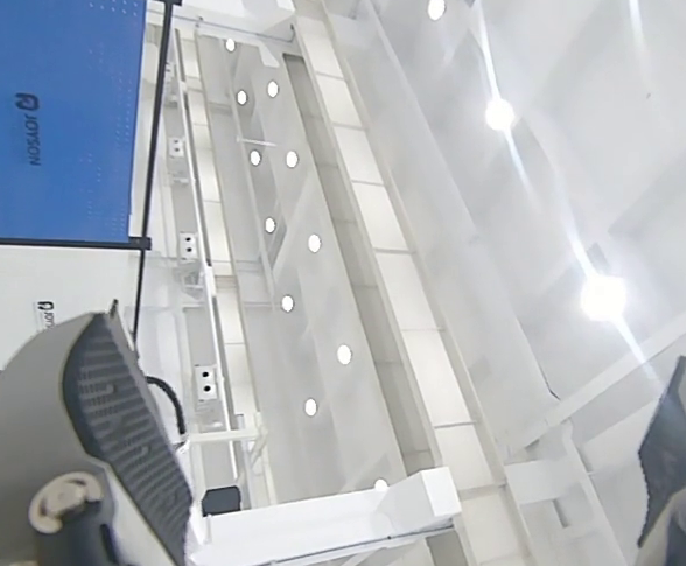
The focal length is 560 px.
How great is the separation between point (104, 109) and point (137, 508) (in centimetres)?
274.6

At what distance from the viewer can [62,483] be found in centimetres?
8.0

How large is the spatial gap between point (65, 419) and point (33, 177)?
119.39 inches

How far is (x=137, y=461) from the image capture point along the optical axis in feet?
0.318

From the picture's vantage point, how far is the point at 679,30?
13.900 ft

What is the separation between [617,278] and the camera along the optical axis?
4.760 metres

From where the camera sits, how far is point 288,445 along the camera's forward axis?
711.0 cm

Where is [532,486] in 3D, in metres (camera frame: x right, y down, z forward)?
(1.867, 1.999, 5.208)

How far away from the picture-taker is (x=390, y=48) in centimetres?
722.9

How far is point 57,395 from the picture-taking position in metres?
0.088

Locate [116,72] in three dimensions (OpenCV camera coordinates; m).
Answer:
(-0.923, -0.856, 2.415)

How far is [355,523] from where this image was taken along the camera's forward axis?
5.512 m

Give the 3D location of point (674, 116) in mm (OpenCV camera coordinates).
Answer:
(2627, -1337, 4282)

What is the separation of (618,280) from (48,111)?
14.301 ft

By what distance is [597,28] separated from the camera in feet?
15.950
